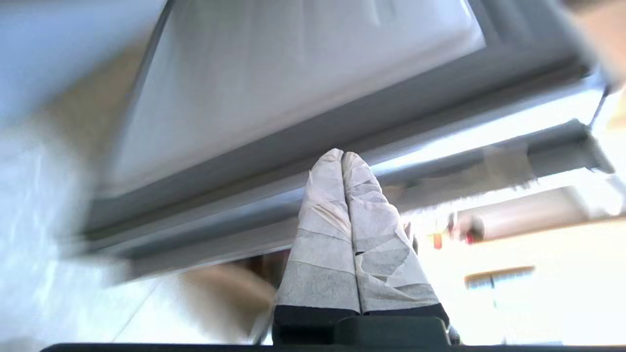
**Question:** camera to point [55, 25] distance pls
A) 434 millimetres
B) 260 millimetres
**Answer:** A

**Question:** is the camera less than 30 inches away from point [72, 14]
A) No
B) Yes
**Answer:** B

